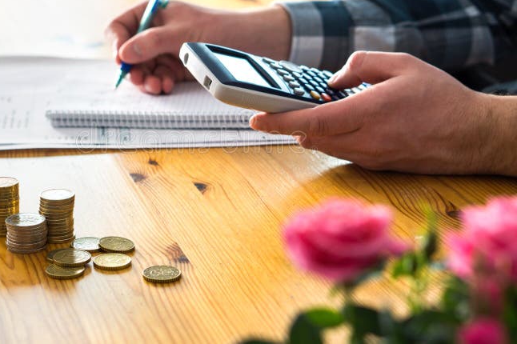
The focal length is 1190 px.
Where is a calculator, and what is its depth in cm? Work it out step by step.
Pixel: (259, 79)
Opposite edges: (181, 60), (365, 89)
Apparent size = √((365 - 181)² + (89 - 60)²) = 186 px
Real size ≈ 14.5 cm
Depth = focal length × real size / apparent size = 1190 × 14.5 / 186 = 92.8 cm
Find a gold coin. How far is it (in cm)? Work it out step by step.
Pixel: (63, 272)
Opposite edges: (46, 271), (82, 272)
Apparent size = √((82 - 46)² + (272 - 271)²) = 36 px
Real size ≈ 2.4 cm
Depth = focal length × real size / apparent size = 1190 × 2.4 / 36 = 79.3 cm
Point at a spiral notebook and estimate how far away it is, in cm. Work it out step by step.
Pixel: (146, 109)
Opposite edges: (49, 109), (254, 112)
Apparent size = √((254 - 49)² + (112 - 109)²) = 205 px
Real size ≈ 17.7 cm
Depth = focal length × real size / apparent size = 1190 × 17.7 / 205 = 102.7 cm
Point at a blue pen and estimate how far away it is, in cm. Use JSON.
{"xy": [153, 8], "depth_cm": 110.1}
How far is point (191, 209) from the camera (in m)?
0.87
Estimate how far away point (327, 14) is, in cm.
115.8
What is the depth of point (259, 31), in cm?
114.3
